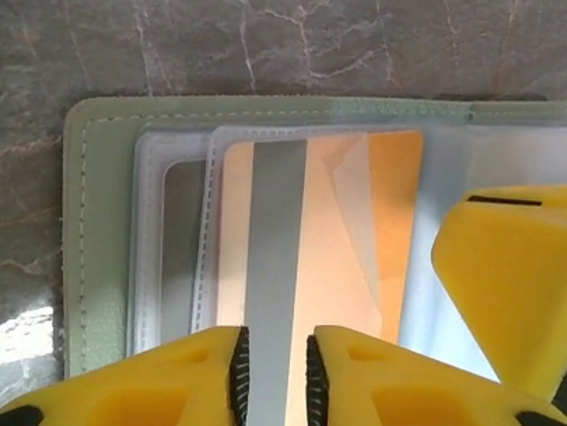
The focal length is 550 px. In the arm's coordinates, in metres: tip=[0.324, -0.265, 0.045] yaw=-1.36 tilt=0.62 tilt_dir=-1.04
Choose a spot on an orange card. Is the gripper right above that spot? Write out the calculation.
Orange card: at (349, 231)
Going straight down, the gripper lands at: (217, 295)
Error right in the image ≈ 0.034 m
Error up in the image ≈ 0.006 m
Image right, in the arm's axes = (cos(yaw), sin(yaw)) = (cos(-1.36), sin(-1.36)) = (0.209, -0.978)
Image up, in the arm's axes = (-sin(yaw), cos(yaw)) = (0.978, 0.209)
Move = error right × image right + error up × image up = 0.034 × (0.209, -0.978) + 0.006 × (0.978, 0.209) = (0.013, -0.032) m
New position = tip + move = (0.324, -0.265) + (0.013, -0.032) = (0.337, -0.297) m
Distance to move = √(0.013² + (-0.032)²) = 0.035 m
Lined up (within 0.02 m)? 0.035 ≥ 0.02, so no
